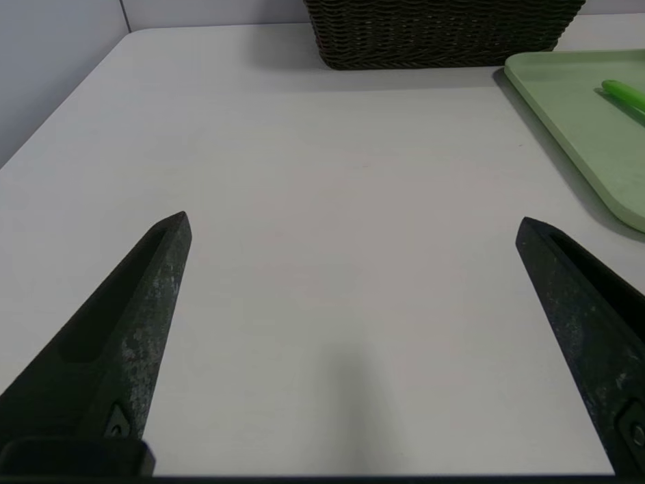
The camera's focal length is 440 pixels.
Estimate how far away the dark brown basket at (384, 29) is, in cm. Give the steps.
Actual size ≈ 23.6 cm
Edges: (314, 30), (563, 30)
Size in pixels = 563 − 314 = 249 px
Depth = focal length × actual size ÷ size in pixels = 440 × 23.6 ÷ 249 = 41.7 cm
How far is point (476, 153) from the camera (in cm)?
32.6
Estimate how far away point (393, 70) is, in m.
0.45
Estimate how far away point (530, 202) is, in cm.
28.1
